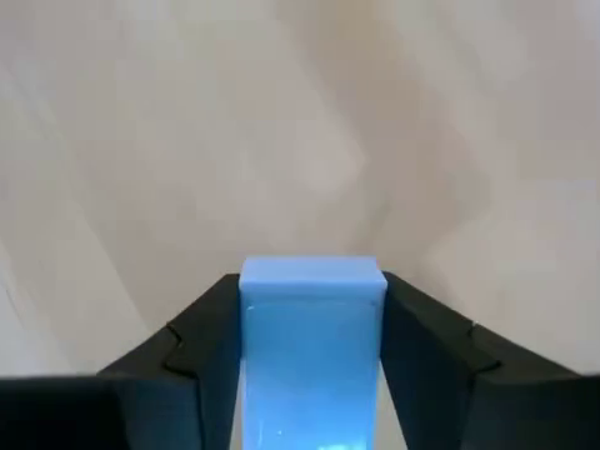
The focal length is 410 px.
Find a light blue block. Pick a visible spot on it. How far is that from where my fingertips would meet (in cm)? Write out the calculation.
Where the fingertips would meet: pixel (313, 292), depth ~ 10.9 cm
Light blue block: pixel (313, 328), depth ~ 9.1 cm
Forward = object depth - fingertip depth = 9.1 - 10.9 = -1.8 cm
Right of the fingertips ~ -0.2 cm
Down from the fingertips ~ 0.5 cm
Total distance = sqrt(forward**2 + right**2 + down**2) = sqrt((-1.8)**2 + (-0.2)**2 + 0.5**2) = 1.9 cm
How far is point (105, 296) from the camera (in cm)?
20.6
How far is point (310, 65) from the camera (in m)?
0.20
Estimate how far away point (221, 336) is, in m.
0.07
